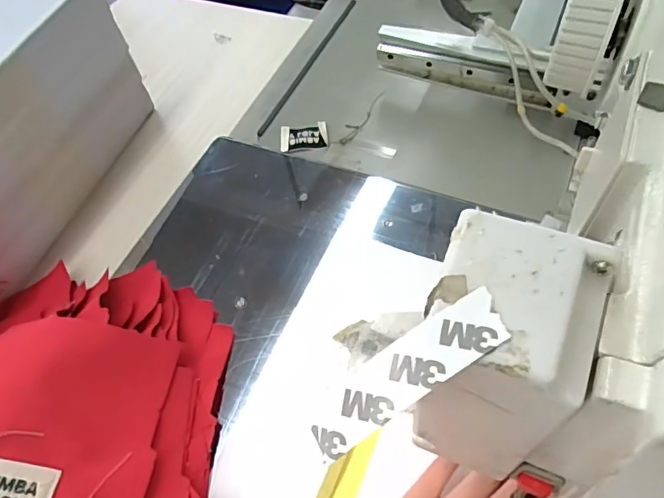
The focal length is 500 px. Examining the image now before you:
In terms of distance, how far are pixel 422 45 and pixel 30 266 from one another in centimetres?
43.3

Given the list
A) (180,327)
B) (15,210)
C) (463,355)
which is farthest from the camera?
(15,210)

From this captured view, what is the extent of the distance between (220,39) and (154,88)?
4.41 inches

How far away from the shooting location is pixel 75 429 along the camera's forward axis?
1.051ft

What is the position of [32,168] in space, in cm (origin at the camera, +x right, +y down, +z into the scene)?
(-27.0, -7.2, 45.4)

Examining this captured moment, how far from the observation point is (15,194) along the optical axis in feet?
1.455

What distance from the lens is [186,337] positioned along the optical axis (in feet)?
1.283

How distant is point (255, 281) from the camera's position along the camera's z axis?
0.435 meters

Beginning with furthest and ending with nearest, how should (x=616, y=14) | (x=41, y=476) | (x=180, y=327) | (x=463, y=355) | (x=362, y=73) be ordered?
1. (x=362, y=73)
2. (x=180, y=327)
3. (x=41, y=476)
4. (x=616, y=14)
5. (x=463, y=355)

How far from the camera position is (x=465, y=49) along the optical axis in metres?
0.470

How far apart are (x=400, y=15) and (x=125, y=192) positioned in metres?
0.386

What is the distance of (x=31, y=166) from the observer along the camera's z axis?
1.483ft

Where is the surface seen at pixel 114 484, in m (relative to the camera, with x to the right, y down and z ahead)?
(-0.137, 0.148, 0.317)

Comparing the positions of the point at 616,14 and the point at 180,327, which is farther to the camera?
the point at 180,327

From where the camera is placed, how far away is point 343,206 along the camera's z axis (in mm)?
466

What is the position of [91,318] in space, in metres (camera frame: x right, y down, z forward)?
(-0.175, 0.051, 0.366)

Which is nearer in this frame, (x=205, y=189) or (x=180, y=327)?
(x=180, y=327)

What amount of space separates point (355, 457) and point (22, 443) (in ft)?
0.690

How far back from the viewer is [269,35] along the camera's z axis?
648mm

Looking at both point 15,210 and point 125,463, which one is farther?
point 15,210

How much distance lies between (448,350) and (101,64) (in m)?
0.502

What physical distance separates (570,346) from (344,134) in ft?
1.397

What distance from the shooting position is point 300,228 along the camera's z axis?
459 mm
